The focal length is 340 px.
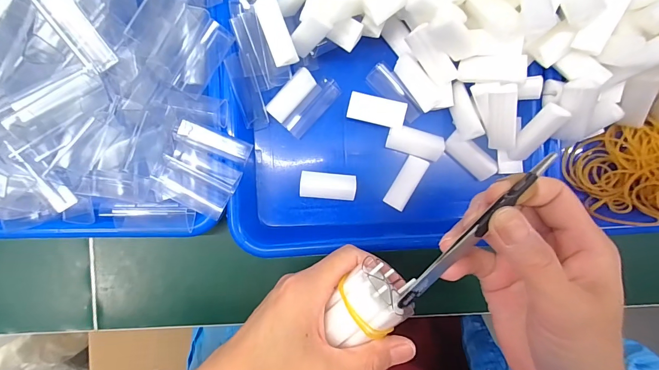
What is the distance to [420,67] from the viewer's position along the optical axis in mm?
258

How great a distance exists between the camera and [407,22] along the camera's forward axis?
257 millimetres

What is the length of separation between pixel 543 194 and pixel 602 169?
146 millimetres

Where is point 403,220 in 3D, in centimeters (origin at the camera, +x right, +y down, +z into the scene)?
(6.2, 3.0, 28.1)

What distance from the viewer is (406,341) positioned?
0.672 feet

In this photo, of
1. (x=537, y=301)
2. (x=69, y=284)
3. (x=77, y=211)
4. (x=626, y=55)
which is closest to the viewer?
(x=537, y=301)

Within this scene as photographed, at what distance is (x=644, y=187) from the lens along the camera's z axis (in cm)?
27.3

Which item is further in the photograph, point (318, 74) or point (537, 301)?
point (318, 74)

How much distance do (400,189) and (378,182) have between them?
1.9 centimetres

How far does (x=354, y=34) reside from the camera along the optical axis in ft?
0.797

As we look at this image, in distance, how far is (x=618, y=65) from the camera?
8.75 inches

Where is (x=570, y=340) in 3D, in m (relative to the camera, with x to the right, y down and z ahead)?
(0.122, 0.079, 0.169)

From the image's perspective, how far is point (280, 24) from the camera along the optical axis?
238 mm

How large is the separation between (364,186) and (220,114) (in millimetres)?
129

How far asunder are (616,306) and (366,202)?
169mm

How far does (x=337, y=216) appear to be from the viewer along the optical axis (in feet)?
0.940

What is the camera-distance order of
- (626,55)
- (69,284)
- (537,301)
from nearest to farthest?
(537,301) → (626,55) → (69,284)

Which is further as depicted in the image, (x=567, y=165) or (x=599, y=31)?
(x=567, y=165)

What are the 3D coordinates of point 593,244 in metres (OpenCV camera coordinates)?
(0.143, 0.032, 0.182)

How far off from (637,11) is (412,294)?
0.787 feet

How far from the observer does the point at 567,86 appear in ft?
0.743

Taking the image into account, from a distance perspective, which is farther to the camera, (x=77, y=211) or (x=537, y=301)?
(x=77, y=211)

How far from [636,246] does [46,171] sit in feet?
1.784
